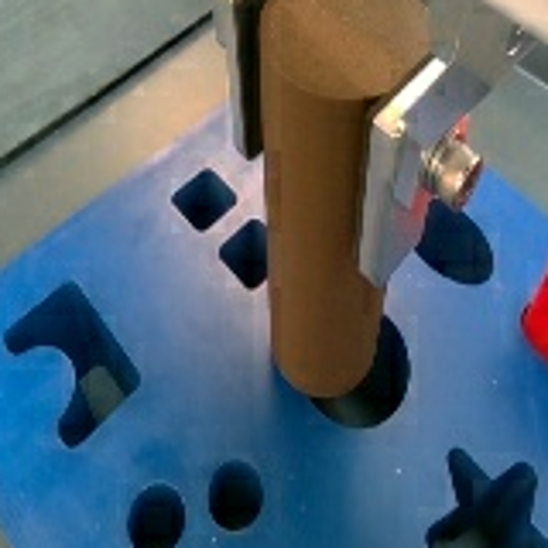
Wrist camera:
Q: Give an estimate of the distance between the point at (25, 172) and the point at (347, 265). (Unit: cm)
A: 24.2
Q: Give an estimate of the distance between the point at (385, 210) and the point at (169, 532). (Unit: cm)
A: 12.8
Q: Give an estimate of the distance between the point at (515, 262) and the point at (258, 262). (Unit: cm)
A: 11.4
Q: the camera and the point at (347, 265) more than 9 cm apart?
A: yes
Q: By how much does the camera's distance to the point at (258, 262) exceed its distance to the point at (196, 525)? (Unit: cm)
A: 7.5
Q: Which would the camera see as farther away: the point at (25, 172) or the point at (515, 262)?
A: point at (25, 172)
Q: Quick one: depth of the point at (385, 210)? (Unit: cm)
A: 11.8
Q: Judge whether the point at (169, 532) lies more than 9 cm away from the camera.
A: yes
